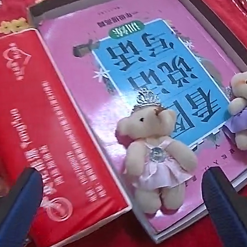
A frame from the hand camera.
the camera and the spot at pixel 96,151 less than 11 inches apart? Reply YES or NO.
YES
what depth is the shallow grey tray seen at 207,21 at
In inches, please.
I'd say 13.5 inches.
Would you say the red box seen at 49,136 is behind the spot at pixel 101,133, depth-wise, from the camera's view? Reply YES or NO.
NO
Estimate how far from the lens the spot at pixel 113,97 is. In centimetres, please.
It's 29.2 centimetres away.
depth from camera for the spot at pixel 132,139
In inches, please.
Around 10.8 inches.
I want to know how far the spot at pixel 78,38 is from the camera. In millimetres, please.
317 millimetres or so.
